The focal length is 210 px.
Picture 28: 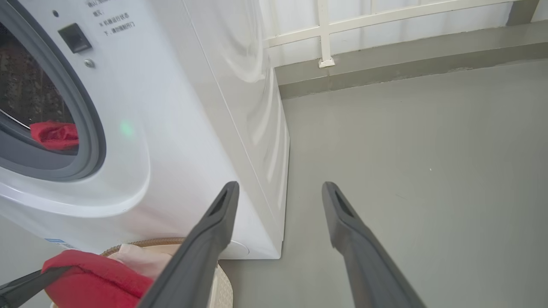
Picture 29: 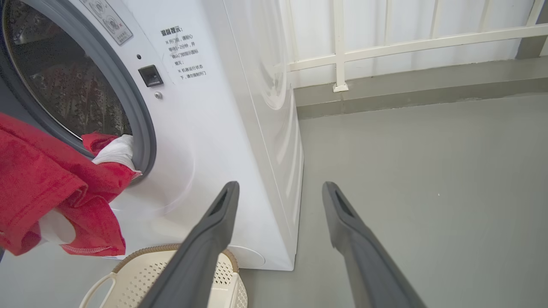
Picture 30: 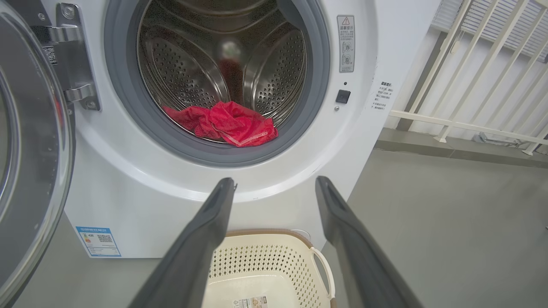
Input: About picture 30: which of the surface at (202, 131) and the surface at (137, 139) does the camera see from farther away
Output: The surface at (202, 131).
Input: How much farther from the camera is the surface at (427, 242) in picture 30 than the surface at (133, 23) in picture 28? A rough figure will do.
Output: 0.61 metres.
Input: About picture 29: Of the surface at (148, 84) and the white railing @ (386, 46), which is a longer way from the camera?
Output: The white railing @ (386, 46).
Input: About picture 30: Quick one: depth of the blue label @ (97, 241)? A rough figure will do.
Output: 0.45 metres.
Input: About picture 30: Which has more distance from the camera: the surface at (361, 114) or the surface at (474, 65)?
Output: The surface at (474, 65).
